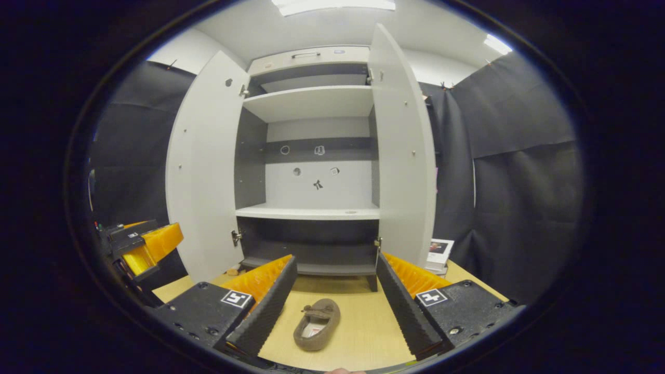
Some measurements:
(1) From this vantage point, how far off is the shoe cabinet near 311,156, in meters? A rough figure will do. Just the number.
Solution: 0.72
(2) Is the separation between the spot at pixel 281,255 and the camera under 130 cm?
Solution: Yes
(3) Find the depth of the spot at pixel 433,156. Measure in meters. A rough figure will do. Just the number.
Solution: 0.18
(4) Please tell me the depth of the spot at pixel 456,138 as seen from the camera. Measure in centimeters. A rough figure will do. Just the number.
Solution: 85
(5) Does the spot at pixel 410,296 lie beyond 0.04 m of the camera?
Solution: Yes
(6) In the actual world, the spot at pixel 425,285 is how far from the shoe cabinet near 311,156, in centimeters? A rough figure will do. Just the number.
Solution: 70
